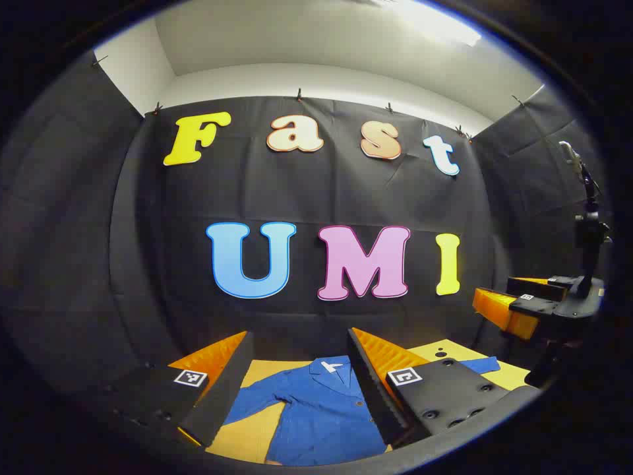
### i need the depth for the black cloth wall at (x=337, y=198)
About 79.2 centimeters.

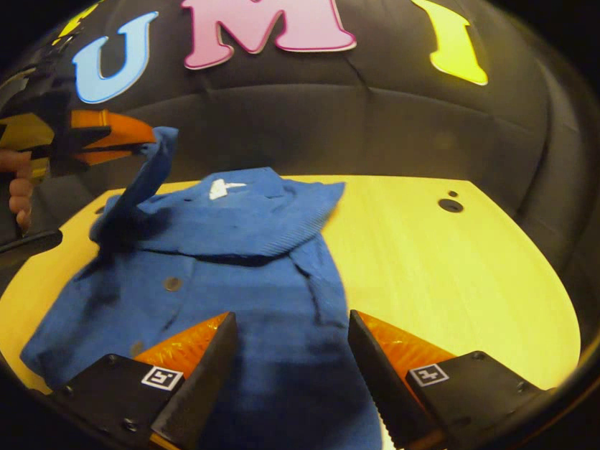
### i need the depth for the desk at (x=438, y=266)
About 24.6 centimeters.

